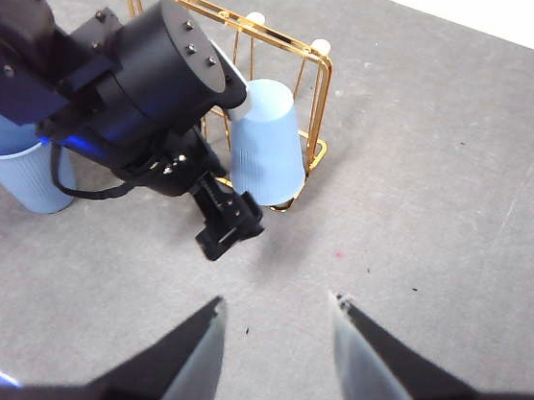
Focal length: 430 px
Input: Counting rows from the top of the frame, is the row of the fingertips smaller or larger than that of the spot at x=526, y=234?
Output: The row number is larger for the fingertips.
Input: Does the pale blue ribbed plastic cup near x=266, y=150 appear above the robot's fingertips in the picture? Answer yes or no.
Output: Yes.
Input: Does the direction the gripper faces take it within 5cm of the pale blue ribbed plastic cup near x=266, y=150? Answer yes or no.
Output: yes
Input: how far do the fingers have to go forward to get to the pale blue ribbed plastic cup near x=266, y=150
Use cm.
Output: The approach depth from the fingertips to the pale blue ribbed plastic cup near x=266, y=150 is about 27.5cm.
